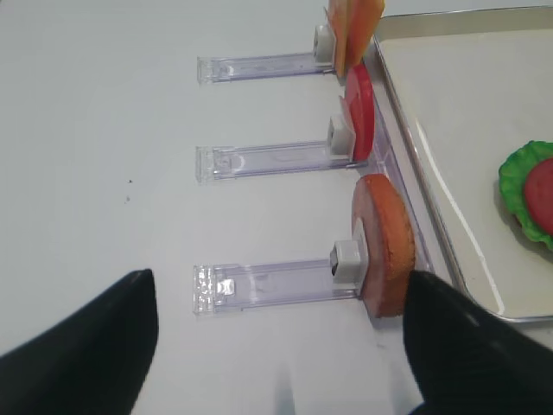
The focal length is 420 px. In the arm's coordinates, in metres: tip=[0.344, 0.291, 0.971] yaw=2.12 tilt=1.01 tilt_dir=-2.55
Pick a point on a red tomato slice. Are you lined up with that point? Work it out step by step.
Red tomato slice: at (538, 186)
Going straight down, the gripper lands at: (296, 408)
Gap right in the picture ≈ 0.192 m
Gap up in the picture ≈ 0.144 m
Picture right, in the arm's axes = (cos(yaw), sin(yaw)) = (cos(2.12), sin(2.12)) = (-0.522, 0.853)
Picture up, in the arm's axes = (-sin(yaw), cos(yaw)) = (-0.853, -0.522)
Move = gap right × picture right + gap up × picture up = 0.192 × (-0.522, 0.853) + 0.144 × (-0.853, -0.522) = (-0.223, 0.089) m
Target = tip + move = (0.344, 0.291) + (-0.223, 0.089) = (0.121, 0.380) m
Length of the move = √((-0.223)² + 0.089²) = 0.240 m
Lined up (within 0.02 m)? 0.240 ≥ 0.02, so no
